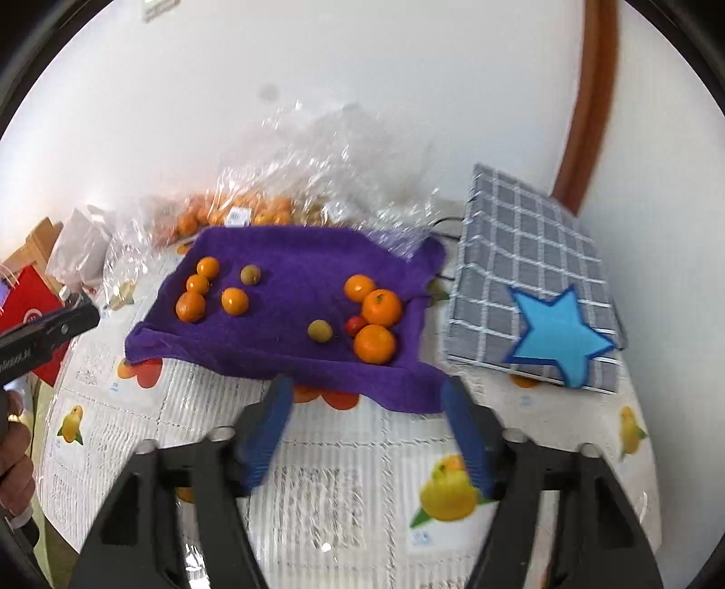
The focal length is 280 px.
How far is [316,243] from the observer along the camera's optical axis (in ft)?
1.249

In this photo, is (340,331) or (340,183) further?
(340,183)

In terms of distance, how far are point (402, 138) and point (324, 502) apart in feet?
1.762

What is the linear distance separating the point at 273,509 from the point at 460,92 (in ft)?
2.051

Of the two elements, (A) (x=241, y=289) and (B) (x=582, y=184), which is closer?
(A) (x=241, y=289)

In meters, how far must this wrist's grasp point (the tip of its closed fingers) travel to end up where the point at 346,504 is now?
0.144

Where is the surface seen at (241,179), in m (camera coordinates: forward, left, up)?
(0.419, 0.224, 0.228)

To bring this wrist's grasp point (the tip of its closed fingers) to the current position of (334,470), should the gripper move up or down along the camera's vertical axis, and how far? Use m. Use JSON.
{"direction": "down", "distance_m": 0.105}

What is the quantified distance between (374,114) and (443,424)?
0.476 metres

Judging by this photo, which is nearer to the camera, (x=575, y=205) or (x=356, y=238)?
(x=356, y=238)

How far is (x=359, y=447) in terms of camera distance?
0.747 feet

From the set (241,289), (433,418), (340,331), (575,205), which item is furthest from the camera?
(575,205)

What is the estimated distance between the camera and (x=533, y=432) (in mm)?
225

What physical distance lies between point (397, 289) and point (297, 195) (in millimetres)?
240

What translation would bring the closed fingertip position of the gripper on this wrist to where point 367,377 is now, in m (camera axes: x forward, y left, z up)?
(0.110, 0.002, -0.024)

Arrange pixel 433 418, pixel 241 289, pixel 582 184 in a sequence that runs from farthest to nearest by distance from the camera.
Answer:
1. pixel 582 184
2. pixel 241 289
3. pixel 433 418

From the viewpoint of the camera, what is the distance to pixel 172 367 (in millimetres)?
271

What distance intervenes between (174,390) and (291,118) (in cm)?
44.9

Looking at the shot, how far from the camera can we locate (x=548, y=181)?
474mm

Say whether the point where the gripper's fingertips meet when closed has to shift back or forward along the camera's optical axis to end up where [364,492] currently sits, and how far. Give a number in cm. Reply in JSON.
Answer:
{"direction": "forward", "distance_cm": 7.1}

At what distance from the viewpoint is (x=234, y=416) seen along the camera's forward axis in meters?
0.242

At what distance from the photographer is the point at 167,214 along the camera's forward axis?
0.392m

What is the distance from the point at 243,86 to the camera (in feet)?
1.095

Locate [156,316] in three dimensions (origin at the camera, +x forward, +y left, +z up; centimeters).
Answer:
(28.1, 27.1, -1.0)

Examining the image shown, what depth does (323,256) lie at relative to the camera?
1.247ft

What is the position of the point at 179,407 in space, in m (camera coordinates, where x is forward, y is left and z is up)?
(0.240, 0.207, -0.108)

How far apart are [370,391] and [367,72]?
1.555 feet
